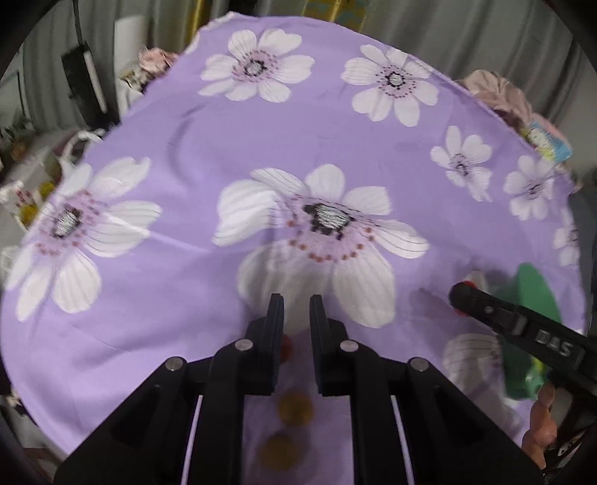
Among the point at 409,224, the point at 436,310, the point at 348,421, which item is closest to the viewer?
the point at 348,421

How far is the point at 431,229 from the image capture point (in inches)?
11.06

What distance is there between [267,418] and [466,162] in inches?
27.39

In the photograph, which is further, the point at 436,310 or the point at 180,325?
the point at 436,310

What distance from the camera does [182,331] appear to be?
14.2 cm

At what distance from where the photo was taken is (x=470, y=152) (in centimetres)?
46.3

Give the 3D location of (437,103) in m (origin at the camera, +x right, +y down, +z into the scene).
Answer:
(0.342, -0.347, 0.410)

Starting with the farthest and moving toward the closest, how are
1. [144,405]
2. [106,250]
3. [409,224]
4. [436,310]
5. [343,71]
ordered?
[343,71] > [409,224] > [436,310] > [106,250] > [144,405]

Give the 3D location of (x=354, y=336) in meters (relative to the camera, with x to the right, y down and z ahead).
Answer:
(0.047, 0.079, 0.182)

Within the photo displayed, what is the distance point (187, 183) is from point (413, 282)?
10.72 inches

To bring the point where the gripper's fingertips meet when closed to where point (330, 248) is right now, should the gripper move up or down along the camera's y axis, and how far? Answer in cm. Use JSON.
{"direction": "up", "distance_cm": 3.1}

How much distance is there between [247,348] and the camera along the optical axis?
76 mm

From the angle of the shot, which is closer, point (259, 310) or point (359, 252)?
point (259, 310)

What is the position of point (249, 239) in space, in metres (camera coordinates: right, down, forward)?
(-0.042, -0.004, 0.187)

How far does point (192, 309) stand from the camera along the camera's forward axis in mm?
157

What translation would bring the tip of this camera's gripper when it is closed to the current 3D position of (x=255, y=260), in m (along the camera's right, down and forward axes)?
(-0.033, -0.022, 0.039)

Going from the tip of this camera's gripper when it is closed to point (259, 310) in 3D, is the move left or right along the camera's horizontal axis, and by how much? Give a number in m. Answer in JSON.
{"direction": "left", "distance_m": 0.029}

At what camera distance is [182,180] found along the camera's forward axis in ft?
0.76

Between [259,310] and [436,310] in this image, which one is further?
[436,310]

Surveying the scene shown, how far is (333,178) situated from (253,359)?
0.26m

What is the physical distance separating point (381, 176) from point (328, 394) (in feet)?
1.08

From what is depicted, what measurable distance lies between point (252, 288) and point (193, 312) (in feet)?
0.17

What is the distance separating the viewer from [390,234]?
0.22 metres

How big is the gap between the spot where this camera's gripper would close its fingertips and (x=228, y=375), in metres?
0.07

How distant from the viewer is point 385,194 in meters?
0.30

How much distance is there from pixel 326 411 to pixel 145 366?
0.449 ft

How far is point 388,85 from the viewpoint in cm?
40.1
